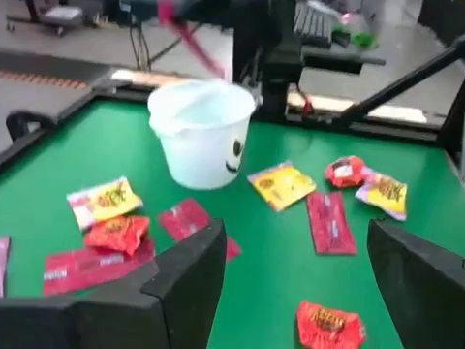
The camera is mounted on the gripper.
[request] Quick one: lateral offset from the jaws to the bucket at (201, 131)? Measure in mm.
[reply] left 95
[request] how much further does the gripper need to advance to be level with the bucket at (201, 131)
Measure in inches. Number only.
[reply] 11
